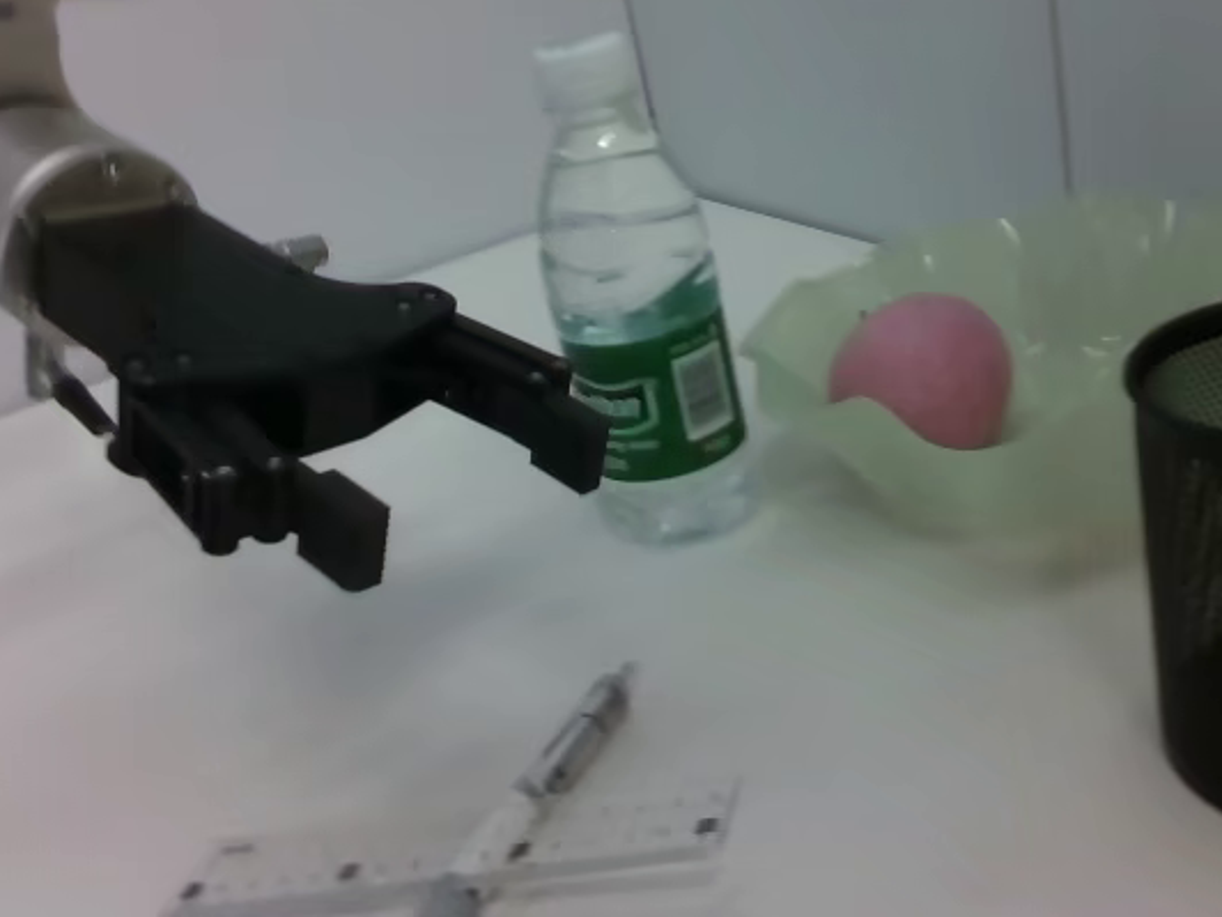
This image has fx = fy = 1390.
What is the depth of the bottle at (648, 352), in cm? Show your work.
True size: about 17.9 cm
Edges: (576, 44), (692, 538)
Apparent size = sqrt((692 - 576)^2 + (538 - 44)^2) = 507 px
Depth = focal length * true size / apparent size = 1390 * 17.9 / 507 = 49.1 cm
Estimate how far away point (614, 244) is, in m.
0.458
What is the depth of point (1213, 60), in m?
0.528
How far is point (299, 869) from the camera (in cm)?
38.1
